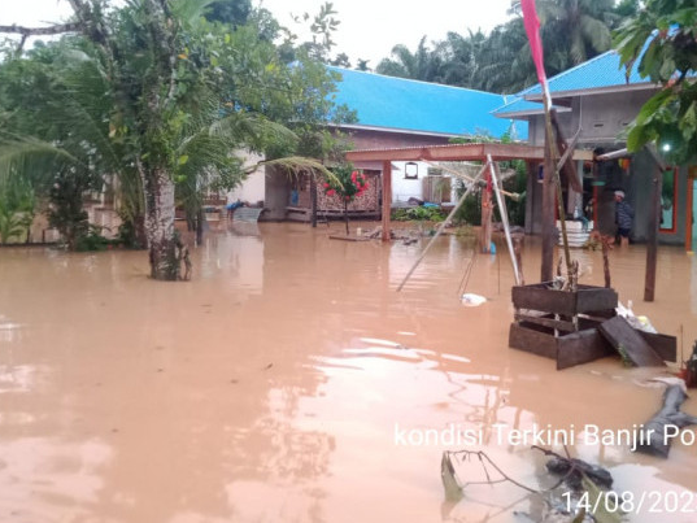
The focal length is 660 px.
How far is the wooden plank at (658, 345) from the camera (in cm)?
578.9
